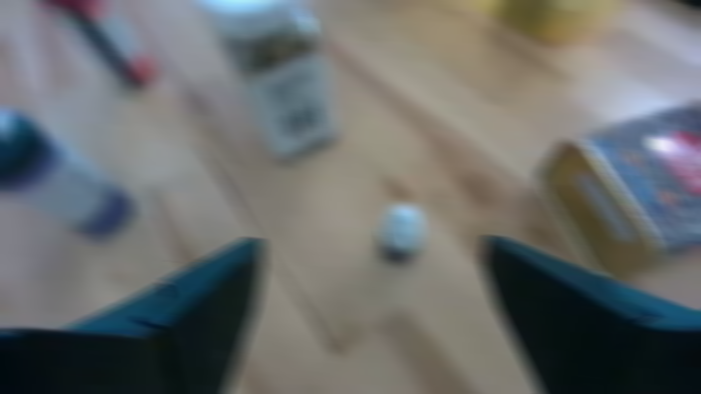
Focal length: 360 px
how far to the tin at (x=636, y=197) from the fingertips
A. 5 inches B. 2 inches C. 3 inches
A
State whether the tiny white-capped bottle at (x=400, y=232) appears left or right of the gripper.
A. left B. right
B
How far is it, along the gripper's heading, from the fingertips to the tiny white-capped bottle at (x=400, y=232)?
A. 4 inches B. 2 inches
B
